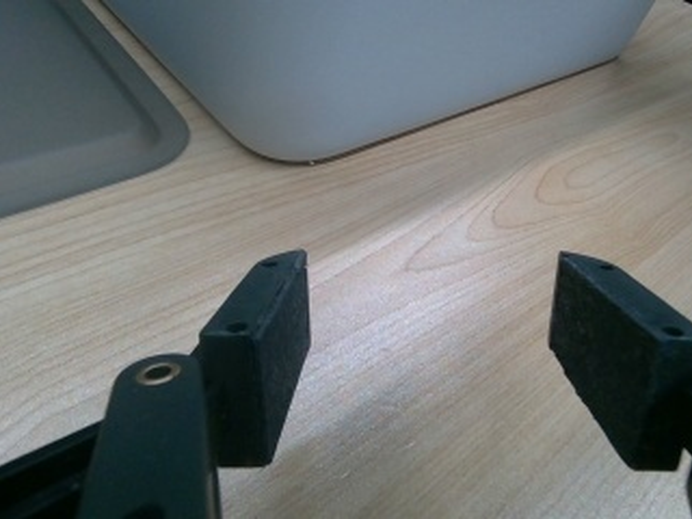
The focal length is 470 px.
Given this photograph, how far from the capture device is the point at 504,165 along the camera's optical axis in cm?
20.8

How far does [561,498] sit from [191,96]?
0.206m

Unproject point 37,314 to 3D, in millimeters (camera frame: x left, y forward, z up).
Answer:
(83, 134, -15)

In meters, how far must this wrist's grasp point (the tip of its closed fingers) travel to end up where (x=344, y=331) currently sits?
0.037

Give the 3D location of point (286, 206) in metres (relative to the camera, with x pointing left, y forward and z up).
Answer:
(0.021, 0.174, 0.019)

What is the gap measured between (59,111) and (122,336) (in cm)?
10.8

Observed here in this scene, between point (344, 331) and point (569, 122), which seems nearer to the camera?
point (344, 331)

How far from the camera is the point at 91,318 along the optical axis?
13.5 cm

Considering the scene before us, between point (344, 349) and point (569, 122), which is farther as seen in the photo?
point (569, 122)

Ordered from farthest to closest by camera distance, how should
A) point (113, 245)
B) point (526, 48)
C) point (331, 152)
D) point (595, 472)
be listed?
point (526, 48) → point (331, 152) → point (113, 245) → point (595, 472)

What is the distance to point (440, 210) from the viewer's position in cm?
18.2

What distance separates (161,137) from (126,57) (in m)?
0.066

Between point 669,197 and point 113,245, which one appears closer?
point 113,245

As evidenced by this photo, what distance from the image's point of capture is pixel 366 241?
16.7cm

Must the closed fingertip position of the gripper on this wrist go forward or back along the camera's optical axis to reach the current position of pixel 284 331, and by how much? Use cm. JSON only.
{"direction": "back", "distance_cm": 3.1}

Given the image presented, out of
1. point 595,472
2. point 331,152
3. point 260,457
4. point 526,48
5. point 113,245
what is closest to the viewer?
point 260,457

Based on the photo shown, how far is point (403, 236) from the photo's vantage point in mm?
170

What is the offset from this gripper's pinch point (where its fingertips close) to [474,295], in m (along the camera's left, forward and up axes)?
(-0.024, 0.043, -0.004)

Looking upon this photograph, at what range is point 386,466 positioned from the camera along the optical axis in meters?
0.116

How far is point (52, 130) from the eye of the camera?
18.1 centimetres

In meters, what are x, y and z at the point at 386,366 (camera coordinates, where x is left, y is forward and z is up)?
(-0.012, 0.134, -0.031)

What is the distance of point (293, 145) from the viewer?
178 mm

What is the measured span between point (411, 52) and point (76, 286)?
0.452ft

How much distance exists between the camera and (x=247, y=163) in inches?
7.37

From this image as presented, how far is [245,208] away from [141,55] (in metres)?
0.116

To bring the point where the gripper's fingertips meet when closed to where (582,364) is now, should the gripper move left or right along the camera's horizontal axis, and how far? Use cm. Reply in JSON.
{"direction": "right", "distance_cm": 2.5}

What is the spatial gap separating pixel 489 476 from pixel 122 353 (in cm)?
10.1
